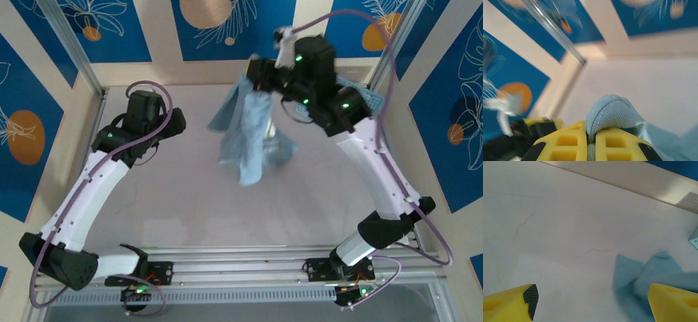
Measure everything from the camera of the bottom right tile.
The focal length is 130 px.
- Depth reading at the shirt near (x=644, y=275) in inches?
= 16.6
- How far across, left or right, is the shirt near (x=644, y=275) from the jaws in inches? Use signs: + is right.
= 6.7
